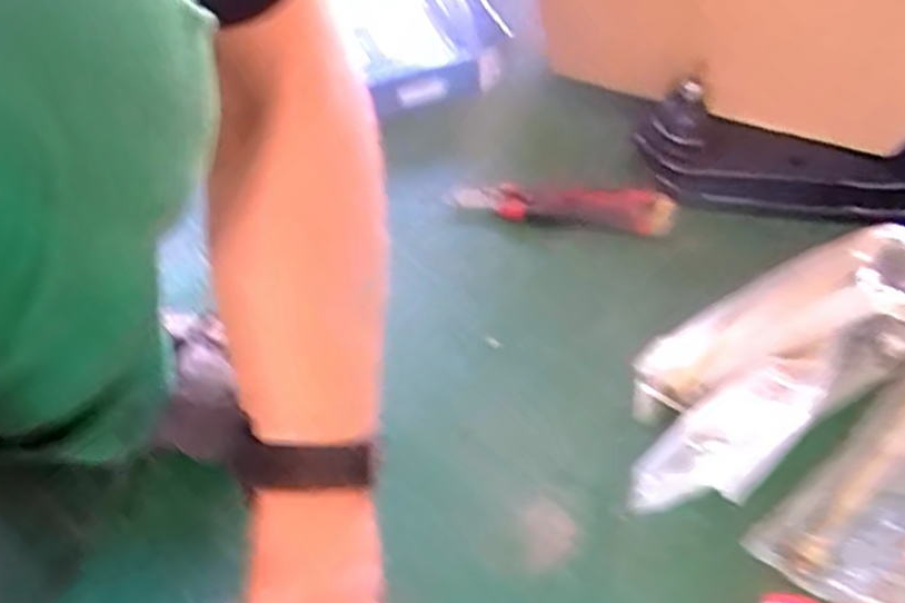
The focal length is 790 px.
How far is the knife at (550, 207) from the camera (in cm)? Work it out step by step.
Edge pixels: (453, 205), (675, 213)
Real span parallel to the image plane ~ 17.9 cm
Span in the image = sqrt((675 - 453)**2 + (213 - 205)**2) = 222 px
Distance from the camera = focal length * real span / span in the image = 790 * 17.9 / 222 = 63.7 cm
